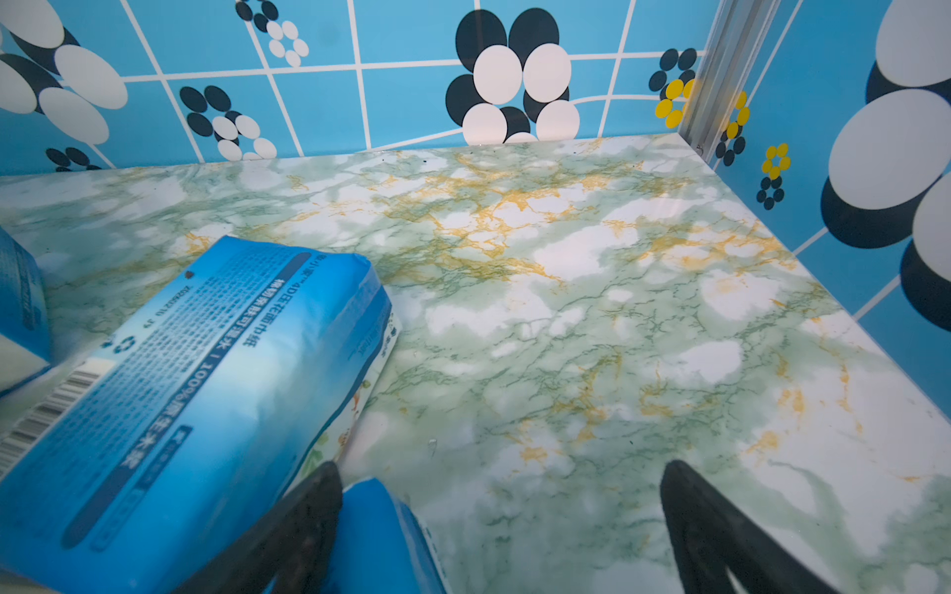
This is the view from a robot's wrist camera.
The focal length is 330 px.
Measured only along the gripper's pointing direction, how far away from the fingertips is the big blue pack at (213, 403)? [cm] 2.3
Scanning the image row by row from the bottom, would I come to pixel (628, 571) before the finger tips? yes
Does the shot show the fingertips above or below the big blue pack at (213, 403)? below
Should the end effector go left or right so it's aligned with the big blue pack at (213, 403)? left
